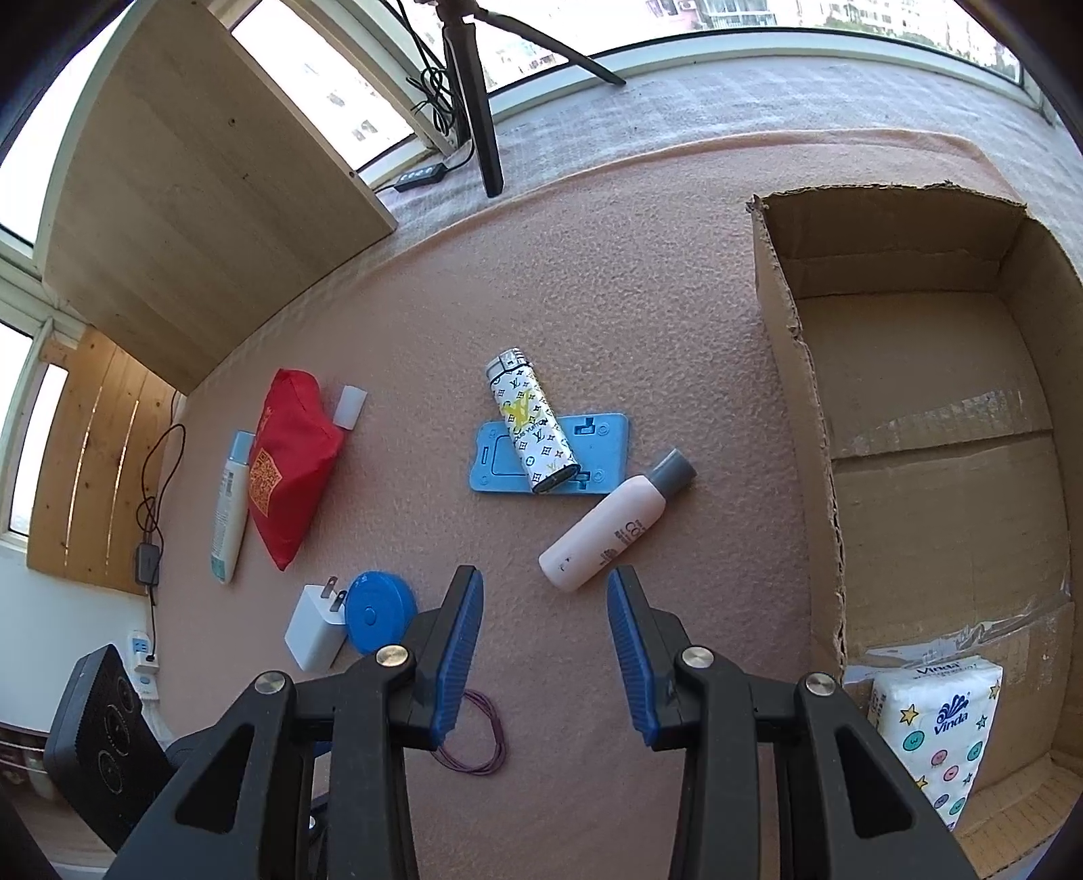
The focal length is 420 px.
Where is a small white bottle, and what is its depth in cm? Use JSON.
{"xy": [633, 506], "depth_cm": 15.7}
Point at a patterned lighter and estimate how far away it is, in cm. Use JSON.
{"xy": [535, 432], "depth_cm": 18.3}
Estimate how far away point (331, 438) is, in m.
0.246
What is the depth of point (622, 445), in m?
0.178
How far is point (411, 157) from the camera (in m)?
0.357
